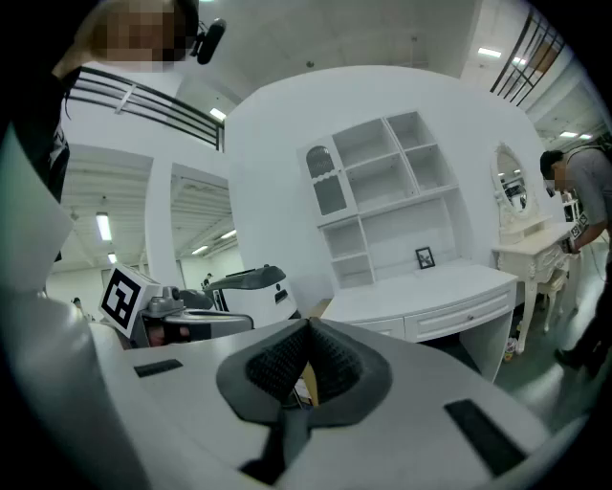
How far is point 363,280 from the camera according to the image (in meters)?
1.151

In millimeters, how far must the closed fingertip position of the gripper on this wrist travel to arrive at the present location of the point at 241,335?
46

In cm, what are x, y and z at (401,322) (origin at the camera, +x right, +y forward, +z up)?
(40.2, 52.4, -33.0)

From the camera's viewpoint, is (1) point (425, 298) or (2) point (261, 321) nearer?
(1) point (425, 298)

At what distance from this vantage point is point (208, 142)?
6.886 ft

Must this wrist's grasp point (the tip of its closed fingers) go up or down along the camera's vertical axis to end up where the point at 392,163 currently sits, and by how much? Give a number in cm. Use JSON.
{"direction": "up", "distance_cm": 69.4}

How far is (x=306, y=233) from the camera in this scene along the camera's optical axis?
139.4 centimetres

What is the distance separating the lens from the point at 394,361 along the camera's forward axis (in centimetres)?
5.1

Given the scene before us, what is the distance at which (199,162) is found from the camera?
156.0cm

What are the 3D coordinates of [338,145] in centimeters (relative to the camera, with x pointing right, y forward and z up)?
(26.5, 110.1, 87.5)

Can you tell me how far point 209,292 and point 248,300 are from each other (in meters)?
0.361

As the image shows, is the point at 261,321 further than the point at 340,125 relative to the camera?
No

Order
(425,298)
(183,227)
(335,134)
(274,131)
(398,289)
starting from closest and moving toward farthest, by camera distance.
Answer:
(425,298) < (398,289) < (335,134) < (274,131) < (183,227)

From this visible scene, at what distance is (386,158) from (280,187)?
1.072 meters

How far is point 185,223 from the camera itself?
3.145 metres

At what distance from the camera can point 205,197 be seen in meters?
2.445

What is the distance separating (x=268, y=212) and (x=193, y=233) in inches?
156.16

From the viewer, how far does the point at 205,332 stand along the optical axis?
14.2 cm

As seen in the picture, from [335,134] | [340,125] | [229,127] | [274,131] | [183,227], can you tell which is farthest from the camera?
[183,227]

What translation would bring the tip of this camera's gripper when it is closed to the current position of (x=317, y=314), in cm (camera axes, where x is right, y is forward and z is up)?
(7.4, 88.0, -44.1)

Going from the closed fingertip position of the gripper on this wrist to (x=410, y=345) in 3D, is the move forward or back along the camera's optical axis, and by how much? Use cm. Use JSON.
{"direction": "back", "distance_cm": 4.4}

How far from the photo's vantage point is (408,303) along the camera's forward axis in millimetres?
585

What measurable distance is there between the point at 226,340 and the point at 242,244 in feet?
6.205

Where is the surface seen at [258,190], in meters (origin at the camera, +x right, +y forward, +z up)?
(-0.605, 1.634, 0.668)

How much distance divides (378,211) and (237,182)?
5.982ft

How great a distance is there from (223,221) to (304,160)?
344.0 centimetres

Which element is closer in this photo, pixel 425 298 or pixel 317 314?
pixel 425 298
